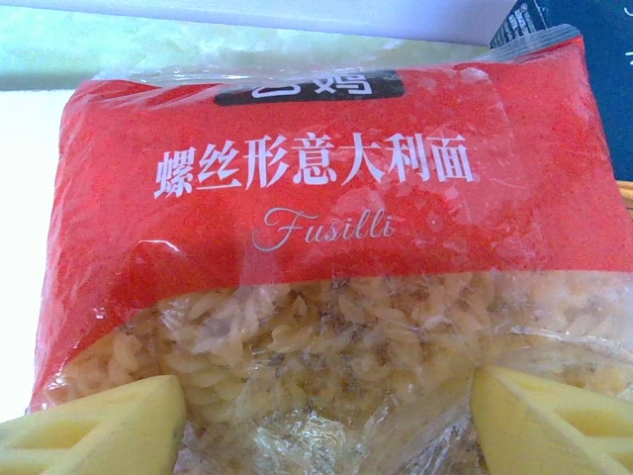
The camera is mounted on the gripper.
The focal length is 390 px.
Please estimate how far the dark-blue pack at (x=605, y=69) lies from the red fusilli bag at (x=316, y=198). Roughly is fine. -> About 12 cm.
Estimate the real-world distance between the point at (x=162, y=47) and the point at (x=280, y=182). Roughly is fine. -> About 20 cm.
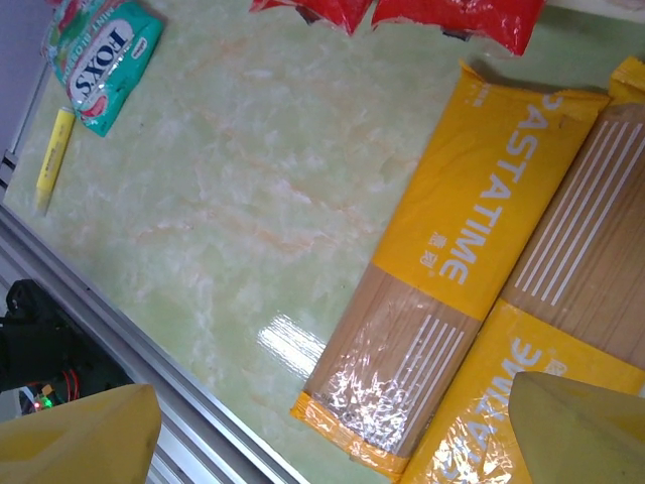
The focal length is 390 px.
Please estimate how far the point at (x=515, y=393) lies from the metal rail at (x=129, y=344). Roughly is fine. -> About 40 cm.
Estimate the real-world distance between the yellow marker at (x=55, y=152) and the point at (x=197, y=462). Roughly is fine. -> About 37 cm.
